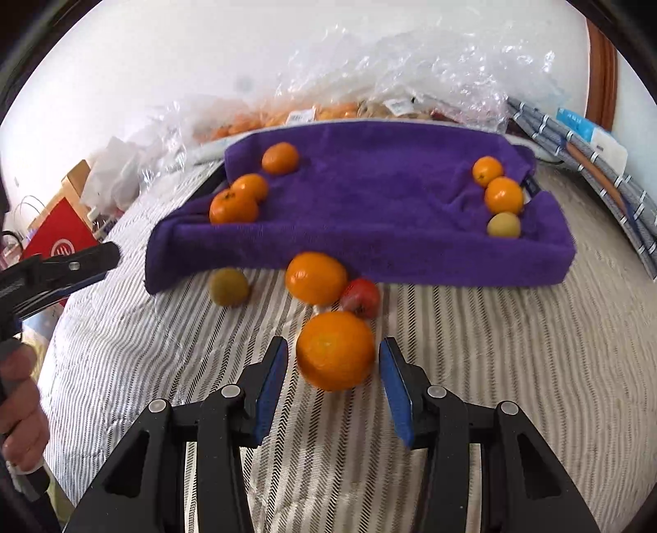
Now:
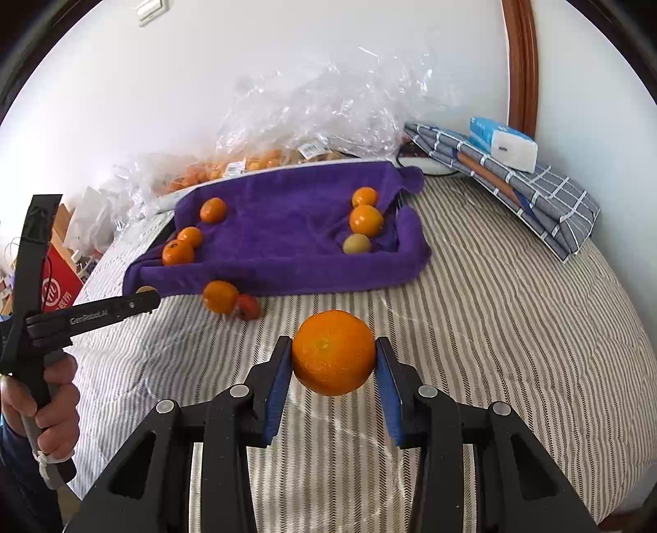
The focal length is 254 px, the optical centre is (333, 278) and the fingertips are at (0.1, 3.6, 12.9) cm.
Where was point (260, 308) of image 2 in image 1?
[380, 300]
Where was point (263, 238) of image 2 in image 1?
[363, 199]
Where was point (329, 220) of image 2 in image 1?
[449, 190]
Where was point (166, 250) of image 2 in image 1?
[217, 202]
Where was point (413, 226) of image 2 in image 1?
[561, 216]
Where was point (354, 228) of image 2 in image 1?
[491, 205]
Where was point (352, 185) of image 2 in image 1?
[464, 154]
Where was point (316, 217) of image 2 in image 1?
[432, 183]
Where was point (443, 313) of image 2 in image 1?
[588, 326]
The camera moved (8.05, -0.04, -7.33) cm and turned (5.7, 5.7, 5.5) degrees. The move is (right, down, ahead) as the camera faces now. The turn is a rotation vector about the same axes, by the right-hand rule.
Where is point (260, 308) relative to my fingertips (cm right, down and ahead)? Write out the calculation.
Match in image 1: (380, 300)
Lens distortion: small
With the camera's turn undone = (380, 300) rotated by (-5.7, -5.7, -5.5) degrees = (358, 322)
Shift in x = 358 − 260 = 98 px
Pixels from centre = 358 − 333 = 25 px
Depth = (focal length × move right − pixels from centre × move ahead) / shift = (254 × 8.05 − 25 × (-7.33)) / 98 = (2044.7 − (-183.25)) / 98 = 2227.95 / 98 = 22.7 cm
Right of the camera ≈ -6.8 cm
Down from the camera ≈ 2.7 cm
From the fingertips = (right, down, depth) − fingertips = (-6.8, 2.7, 22.7) − (0.1, 3.6, 12.9) = (-6.9, -0.9, 9.8) cm
Would closing now pinch that exact spot? no
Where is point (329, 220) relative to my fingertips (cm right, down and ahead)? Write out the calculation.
Match in image 1: (449, 190)
Lens distortion: too large to triangulate
Depth ≈ 29.0 cm
Right of the camera ≈ -0.5 cm
Down from the camera ≈ -6.8 cm
From the fingertips = (right, down, depth) − fingertips = (-0.5, -6.8, 29.0) − (0.1, 3.6, 12.9) = (-0.6, -10.4, 16.1) cm
Would closing now pinch that exact spot? no
